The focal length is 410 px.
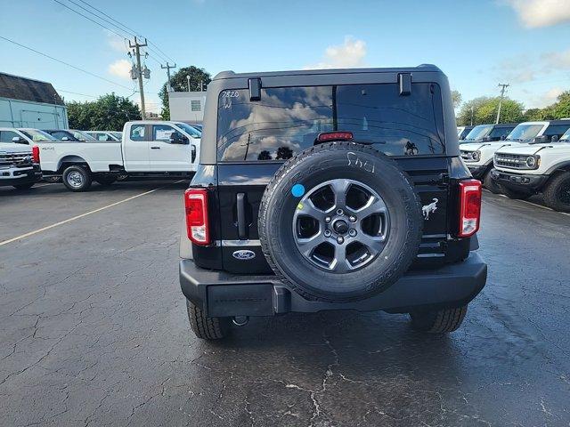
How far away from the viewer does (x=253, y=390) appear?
2648 millimetres

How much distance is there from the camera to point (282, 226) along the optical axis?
2.37m

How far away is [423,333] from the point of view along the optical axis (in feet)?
11.0

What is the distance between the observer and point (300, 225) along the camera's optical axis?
253 cm

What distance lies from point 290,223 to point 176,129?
1045 centimetres

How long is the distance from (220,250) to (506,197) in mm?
9981

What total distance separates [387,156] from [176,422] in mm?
2048

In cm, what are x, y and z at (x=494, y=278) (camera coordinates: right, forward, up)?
(236, 459, -74)

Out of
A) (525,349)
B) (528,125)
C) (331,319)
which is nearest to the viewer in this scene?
(525,349)

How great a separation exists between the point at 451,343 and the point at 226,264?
1879mm

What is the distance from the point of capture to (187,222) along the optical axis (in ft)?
8.89

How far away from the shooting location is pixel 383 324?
3.56 meters

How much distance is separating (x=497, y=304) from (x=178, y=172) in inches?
398

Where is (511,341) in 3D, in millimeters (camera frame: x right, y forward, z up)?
(1781, 3205, -1004)

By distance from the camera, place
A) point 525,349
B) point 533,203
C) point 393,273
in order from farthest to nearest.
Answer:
point 533,203, point 525,349, point 393,273

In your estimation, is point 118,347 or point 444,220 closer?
point 444,220

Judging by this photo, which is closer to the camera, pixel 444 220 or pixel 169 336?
pixel 444 220

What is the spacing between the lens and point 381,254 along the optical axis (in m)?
2.40

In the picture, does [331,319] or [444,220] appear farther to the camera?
[331,319]

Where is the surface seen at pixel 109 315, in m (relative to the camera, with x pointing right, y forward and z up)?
(-1.66, 3.86, -0.96)

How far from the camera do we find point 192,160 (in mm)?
10984

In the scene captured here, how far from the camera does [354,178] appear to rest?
2357 millimetres

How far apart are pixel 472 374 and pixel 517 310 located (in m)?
1.32
